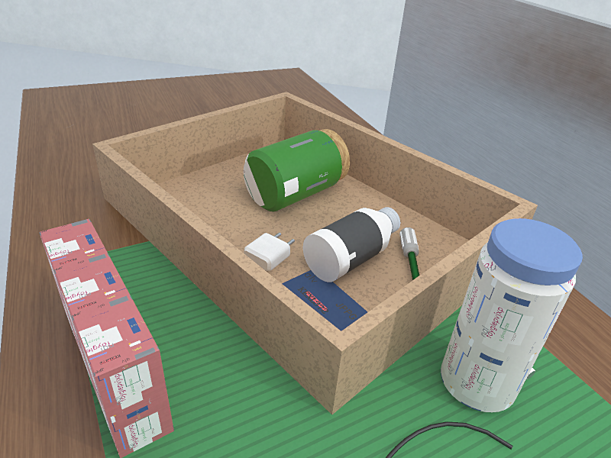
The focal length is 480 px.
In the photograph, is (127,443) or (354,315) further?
(354,315)

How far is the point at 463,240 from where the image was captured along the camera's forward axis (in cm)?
57.1

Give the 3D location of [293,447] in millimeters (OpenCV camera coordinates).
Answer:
(-9, 160, 354)

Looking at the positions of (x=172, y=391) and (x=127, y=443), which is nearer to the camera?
(x=127, y=443)

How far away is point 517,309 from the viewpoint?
1.043 feet

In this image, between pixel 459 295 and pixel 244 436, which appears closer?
pixel 244 436

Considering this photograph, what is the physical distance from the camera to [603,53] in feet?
2.316

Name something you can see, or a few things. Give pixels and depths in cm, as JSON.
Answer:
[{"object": "jar", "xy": [295, 168], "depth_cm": 56.2}, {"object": "screwdriver", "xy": [410, 249], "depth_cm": 52.6}, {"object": "card", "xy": [326, 299], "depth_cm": 47.6}, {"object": "box", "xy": [110, 337], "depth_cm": 31.1}]

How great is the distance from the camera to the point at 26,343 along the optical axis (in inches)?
16.44

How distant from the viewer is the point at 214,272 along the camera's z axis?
442 millimetres

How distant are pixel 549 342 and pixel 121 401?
1.232 ft

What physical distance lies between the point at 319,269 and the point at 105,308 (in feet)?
0.734

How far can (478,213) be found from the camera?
0.549 m

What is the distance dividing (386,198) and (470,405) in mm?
315

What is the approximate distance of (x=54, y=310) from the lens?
45.1cm

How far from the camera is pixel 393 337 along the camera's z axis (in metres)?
0.393

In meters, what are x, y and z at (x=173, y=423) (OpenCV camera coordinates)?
(-0.099, 0.147, 0.364)

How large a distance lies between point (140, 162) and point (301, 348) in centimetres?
35.1
